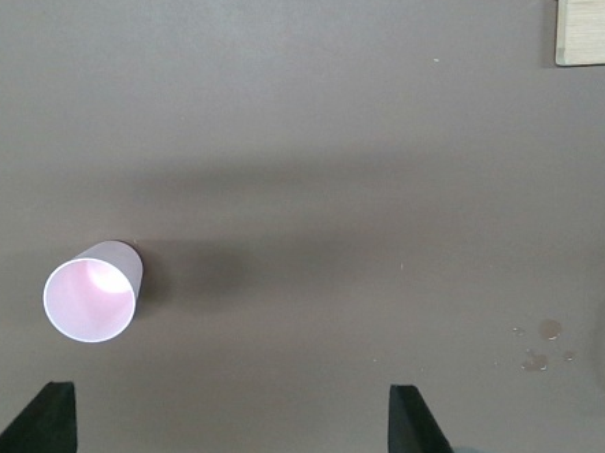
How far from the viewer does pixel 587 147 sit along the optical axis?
1.719ft

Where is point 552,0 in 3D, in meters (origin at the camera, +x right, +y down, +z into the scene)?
(0.226, -0.205, 0.481)

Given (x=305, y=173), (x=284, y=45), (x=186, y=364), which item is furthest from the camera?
(x=186, y=364)

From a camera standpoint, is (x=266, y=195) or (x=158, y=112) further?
(x=266, y=195)

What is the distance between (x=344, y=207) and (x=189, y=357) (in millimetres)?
222

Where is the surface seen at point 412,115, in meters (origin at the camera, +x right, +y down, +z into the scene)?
(0.102, -0.104, 0.500)

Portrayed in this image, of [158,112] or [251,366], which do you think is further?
[251,366]

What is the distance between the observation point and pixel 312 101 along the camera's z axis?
487 millimetres

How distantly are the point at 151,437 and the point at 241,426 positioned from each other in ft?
0.321

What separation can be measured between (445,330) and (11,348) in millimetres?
446

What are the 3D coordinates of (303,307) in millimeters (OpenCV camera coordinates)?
(0, 81, 544)

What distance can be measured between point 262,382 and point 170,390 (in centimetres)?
9.6

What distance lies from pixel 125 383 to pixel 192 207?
20.4 cm

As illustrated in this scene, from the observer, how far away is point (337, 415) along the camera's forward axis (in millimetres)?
582

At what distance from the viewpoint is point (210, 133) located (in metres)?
0.487

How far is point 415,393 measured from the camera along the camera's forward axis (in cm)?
14.7

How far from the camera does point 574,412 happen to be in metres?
0.607

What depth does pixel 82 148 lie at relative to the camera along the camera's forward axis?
18.87 inches

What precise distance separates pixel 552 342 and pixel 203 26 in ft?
1.565

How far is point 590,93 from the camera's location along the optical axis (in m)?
0.510

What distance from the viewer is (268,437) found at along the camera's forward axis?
583mm

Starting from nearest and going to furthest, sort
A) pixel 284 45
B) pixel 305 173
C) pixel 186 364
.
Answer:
1. pixel 284 45
2. pixel 305 173
3. pixel 186 364
